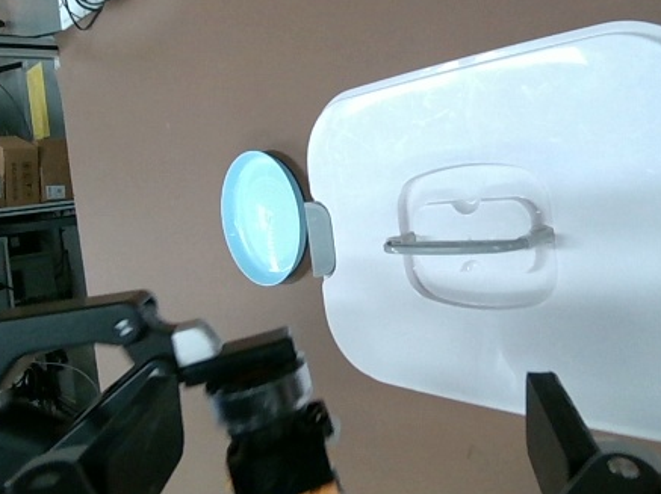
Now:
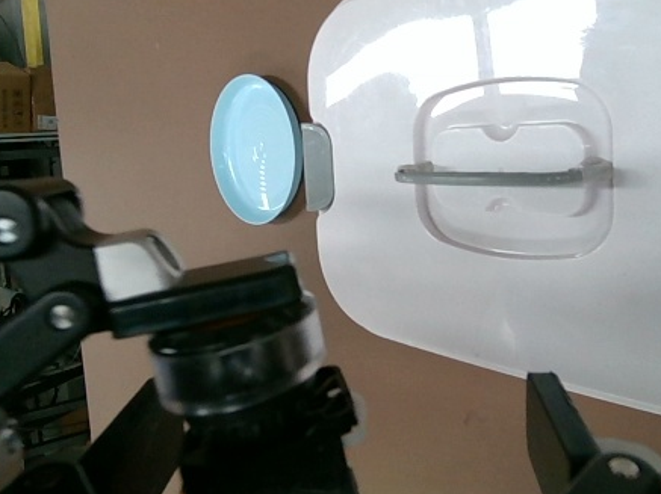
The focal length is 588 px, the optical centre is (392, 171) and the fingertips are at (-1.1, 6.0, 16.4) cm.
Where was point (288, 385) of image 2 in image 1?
[289, 411]
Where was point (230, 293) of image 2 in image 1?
[253, 357]
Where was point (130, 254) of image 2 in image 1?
[193, 336]
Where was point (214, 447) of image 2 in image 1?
[246, 451]
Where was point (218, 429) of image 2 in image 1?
[249, 440]
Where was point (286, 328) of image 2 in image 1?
[287, 375]
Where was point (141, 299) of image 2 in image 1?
[200, 363]
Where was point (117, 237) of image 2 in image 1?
[182, 326]
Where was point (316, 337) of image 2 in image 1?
[306, 380]
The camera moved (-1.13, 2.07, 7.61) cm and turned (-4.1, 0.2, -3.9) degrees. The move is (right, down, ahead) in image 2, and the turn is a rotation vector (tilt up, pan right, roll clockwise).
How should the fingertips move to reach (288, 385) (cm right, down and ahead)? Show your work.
Match in image 1: (289, 411)
Lens distortion: too large to triangulate
Depth by eye ≈ 15.1 cm
Right of the camera = (x − centre x) × depth / focal length = (288 − 392) × 15.1 / 588 = -2.7 cm
Down from the camera = (y − centre y) × depth / focal length = (385 − 171) × 15.1 / 588 = 5.5 cm
From the fingertips = (right, down, depth) − fingertips = (-2.7, 5.5, 15.1) − (-1.1, 6.0, 16.4) = (-1.6, -0.5, -1.3) cm
Would the fingertips close on that exact spot? yes
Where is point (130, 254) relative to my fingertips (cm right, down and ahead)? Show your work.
Match in image 1: (193, 336)
Lens distortion: small
Corrected for the turn = (193, 336) rotated by (4.1, -0.2, 3.9) degrees = (185, 278)
Shift in x = 185 − 130 = 55 px
Pixels from centre = 185 − 392 = -207 px
Depth = (focal length × move right − pixels from centre × move ahead) / shift = (588 × (-1.13) − (-207) × 7.61) / 55 = (-664.44 − (-1575.27)) / 55 = 910.83 / 55 = 16.6 cm
Right of the camera = (x − centre x) × depth / focal length = (130 − 392) × 16.6 / 588 = -7.4 cm
Down from the camera = (y − centre y) × depth / focal length = (254 − 171) × 16.6 / 588 = 2.3 cm
From the fingertips = (right, down, depth) − fingertips = (-7.4, 2.3, 16.6) − (-1.1, 6.0, 16.4) = (-6.3, -3.7, 0.2) cm
Would the fingertips close on that exact spot? no
